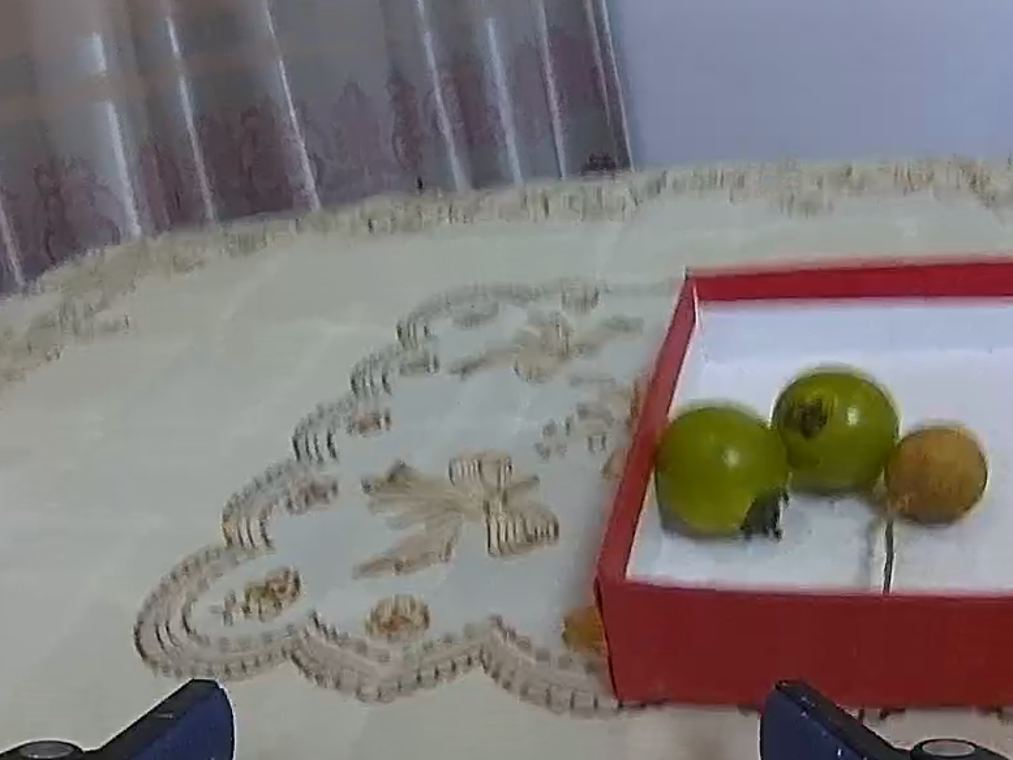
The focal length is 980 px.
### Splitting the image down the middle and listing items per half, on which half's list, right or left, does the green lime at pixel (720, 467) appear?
right

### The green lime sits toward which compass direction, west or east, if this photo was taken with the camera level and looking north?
east

